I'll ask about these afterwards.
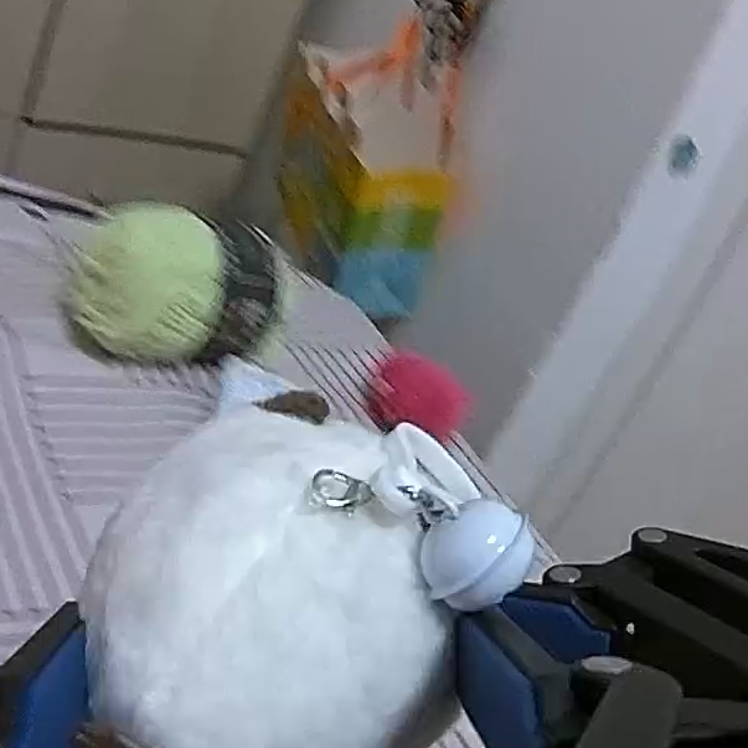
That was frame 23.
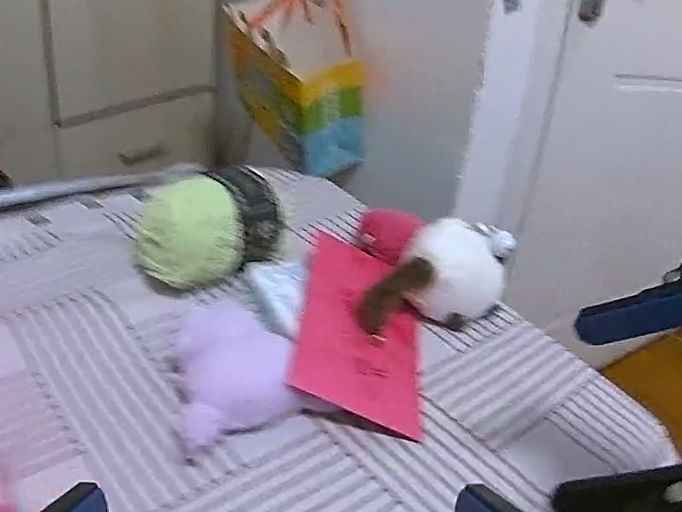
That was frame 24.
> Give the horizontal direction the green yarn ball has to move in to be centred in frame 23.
Right.
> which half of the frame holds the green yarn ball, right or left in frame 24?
Left.
